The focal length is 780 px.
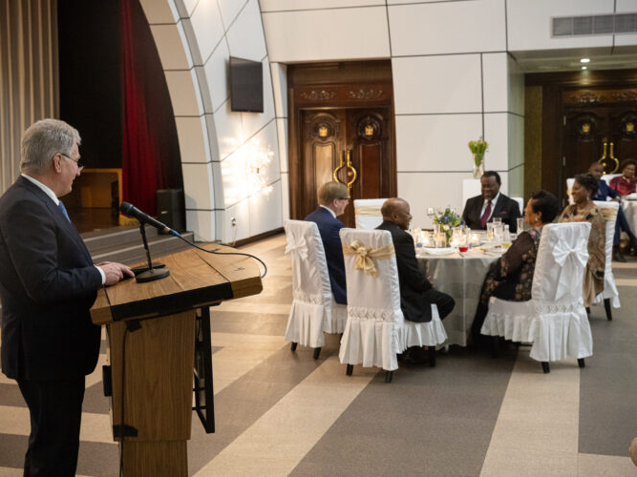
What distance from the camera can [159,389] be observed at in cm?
246

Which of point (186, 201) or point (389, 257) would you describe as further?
point (186, 201)

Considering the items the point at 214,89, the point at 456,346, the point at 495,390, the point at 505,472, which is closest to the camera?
the point at 505,472

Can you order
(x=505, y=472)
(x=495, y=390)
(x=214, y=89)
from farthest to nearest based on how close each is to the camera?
(x=214, y=89) > (x=495, y=390) > (x=505, y=472)

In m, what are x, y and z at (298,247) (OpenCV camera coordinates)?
(-0.14, 0.06, 5.49)

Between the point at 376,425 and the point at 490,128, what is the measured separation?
25.4 feet

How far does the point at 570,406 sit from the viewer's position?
4.41 m

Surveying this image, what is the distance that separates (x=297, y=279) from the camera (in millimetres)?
5610

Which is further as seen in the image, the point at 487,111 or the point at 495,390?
the point at 487,111

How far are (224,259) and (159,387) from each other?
0.54 metres

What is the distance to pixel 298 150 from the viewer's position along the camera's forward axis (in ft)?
42.3

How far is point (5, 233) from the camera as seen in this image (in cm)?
247

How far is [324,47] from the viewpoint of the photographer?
1175 cm

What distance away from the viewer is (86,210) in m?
13.0

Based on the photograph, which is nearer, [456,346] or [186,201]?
[456,346]

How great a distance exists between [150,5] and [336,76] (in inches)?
148

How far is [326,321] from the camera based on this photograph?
5555mm

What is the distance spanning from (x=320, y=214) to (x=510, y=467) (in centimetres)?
258

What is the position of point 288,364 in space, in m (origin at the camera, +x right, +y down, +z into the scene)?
(-0.21, 0.88, 5.42)

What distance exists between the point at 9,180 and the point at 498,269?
886 centimetres

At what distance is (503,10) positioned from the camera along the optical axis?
10.7 metres

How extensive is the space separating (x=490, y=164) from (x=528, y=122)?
4.00 m

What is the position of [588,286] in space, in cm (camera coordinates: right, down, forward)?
(222, 40, 638)
